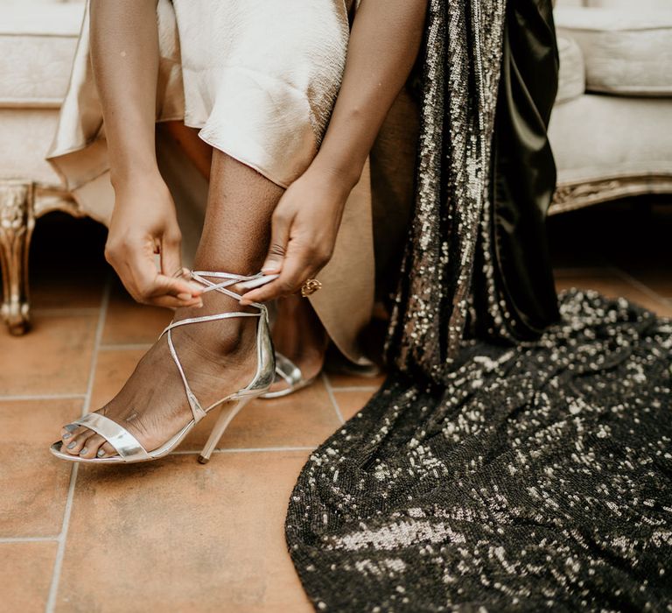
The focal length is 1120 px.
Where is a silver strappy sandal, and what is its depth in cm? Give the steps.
Pixel: (234, 399)
Edge pixels: (112, 462), (276, 275)
Size in the image = √((276 − 112)² + (462 − 275)²) = 249 px
Real size ≈ 25.0 cm
Distance from the camera = focal length × real size ÷ size in the image = 1120 × 25.0 ÷ 249 = 112.4 cm
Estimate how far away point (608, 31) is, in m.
1.53
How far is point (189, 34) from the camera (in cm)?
121.3
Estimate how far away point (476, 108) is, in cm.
127.2
